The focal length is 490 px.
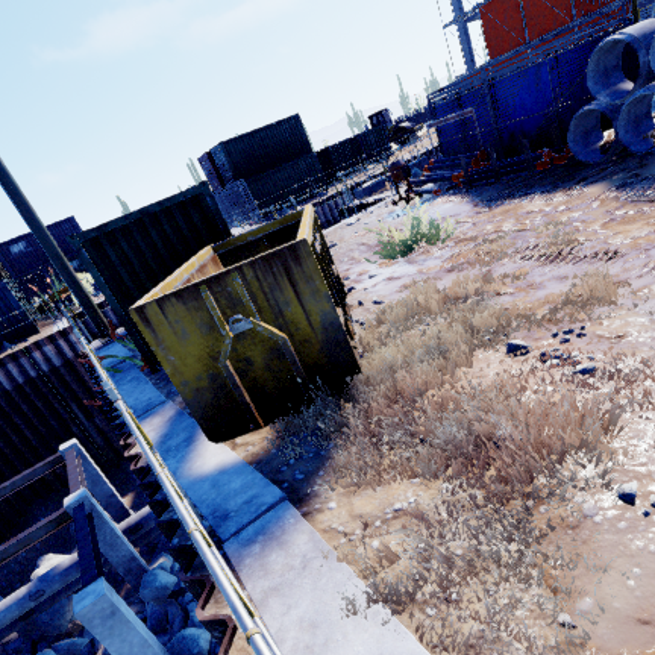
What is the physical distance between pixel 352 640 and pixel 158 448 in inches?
161

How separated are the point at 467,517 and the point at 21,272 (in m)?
44.2

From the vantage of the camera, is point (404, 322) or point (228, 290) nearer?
point (228, 290)

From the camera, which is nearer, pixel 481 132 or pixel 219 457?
pixel 219 457

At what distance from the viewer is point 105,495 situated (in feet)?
60.0

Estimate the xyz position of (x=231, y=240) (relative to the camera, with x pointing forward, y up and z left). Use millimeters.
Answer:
(8195, 1345, 1514)

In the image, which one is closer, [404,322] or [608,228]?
[404,322]

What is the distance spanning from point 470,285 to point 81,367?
20.1 metres

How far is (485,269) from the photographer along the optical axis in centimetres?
768

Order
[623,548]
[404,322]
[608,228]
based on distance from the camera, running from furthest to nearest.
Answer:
[608,228], [404,322], [623,548]

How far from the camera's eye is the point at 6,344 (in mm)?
22247

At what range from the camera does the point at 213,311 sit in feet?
15.9

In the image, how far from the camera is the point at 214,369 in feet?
16.7

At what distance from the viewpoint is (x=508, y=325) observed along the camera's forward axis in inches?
207

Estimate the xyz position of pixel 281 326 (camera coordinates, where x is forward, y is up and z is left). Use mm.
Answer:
(4959, -19, 448)

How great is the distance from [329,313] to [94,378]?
7.94 metres

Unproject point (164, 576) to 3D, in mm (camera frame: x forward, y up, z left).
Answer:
(13237, -7045, 4561)

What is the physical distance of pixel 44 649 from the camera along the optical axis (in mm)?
14545

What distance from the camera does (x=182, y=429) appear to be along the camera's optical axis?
614cm

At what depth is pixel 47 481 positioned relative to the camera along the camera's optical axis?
21554 mm

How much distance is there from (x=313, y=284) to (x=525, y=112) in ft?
38.0

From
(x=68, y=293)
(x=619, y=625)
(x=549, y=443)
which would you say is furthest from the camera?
(x=68, y=293)

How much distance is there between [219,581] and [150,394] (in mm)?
7050
